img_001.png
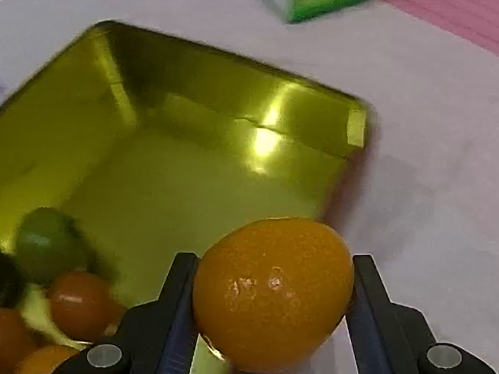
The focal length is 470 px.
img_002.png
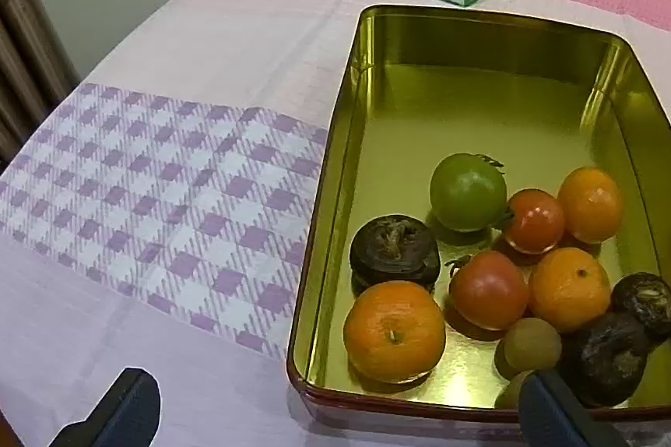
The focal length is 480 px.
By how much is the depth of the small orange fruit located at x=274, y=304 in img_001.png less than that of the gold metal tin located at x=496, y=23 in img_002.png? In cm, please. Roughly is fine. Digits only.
17
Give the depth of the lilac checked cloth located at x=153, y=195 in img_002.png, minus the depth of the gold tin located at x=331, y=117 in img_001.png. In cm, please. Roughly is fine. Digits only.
5
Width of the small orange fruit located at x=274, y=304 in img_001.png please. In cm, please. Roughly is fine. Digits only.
4
